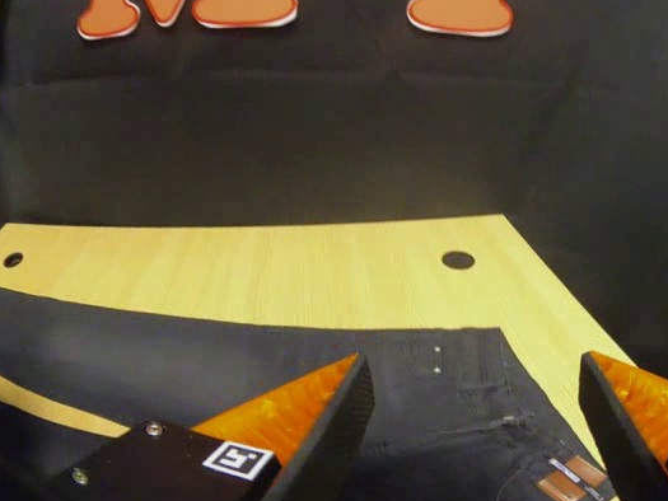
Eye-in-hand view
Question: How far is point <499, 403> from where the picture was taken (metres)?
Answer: approximately 0.376 metres

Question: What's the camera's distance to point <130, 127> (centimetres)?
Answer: approximately 58.6 centimetres

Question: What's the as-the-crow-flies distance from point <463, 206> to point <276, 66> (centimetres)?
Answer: approximately 43.7 centimetres

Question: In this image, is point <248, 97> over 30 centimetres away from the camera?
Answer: yes

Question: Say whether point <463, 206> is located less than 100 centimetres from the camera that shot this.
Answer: yes

